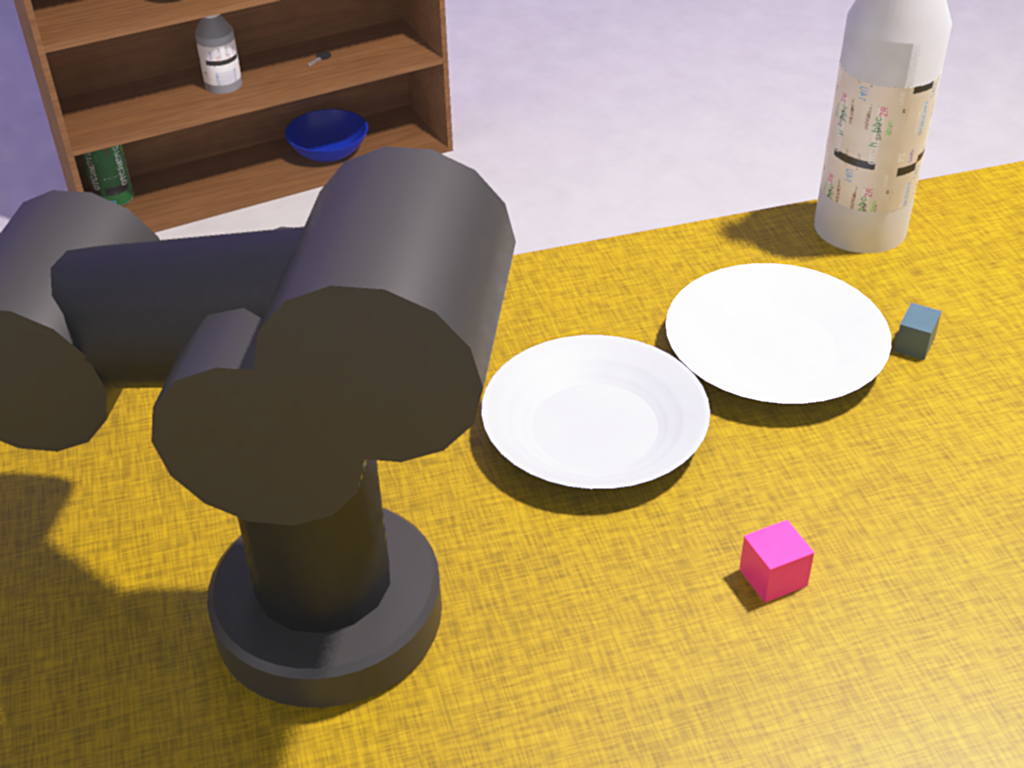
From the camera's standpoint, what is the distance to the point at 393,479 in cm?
88.4

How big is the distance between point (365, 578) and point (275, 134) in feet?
5.809

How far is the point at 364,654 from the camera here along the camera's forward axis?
73.2 centimetres

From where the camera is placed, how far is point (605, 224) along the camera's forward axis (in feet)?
7.131

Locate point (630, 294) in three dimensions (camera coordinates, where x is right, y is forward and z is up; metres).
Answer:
(0.094, 1.034, 0.071)

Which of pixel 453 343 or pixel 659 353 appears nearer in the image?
pixel 453 343

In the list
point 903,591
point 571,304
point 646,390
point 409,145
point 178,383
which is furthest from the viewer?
point 409,145

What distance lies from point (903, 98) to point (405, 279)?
561 mm

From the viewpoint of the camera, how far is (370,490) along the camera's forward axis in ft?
2.314

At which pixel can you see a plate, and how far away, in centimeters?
(595, 411), 92.5 centimeters

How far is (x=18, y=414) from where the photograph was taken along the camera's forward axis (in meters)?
0.733

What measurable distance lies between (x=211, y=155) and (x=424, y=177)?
1.823m

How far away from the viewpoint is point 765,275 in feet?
3.348

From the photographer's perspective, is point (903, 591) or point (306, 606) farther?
point (903, 591)

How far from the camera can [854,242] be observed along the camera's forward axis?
1065 millimetres

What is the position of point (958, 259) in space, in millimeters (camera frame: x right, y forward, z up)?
(362, 1060, 101)

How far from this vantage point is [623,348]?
955 mm

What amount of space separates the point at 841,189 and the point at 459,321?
1.868ft
